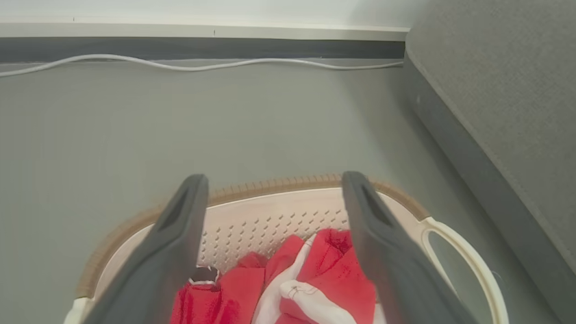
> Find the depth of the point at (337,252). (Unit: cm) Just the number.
35.9
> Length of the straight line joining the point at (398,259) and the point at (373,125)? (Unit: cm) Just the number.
56.1
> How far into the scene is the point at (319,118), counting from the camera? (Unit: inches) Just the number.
23.2
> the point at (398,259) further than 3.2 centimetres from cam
yep
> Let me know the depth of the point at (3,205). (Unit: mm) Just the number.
379
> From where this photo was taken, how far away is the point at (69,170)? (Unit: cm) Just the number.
42.3
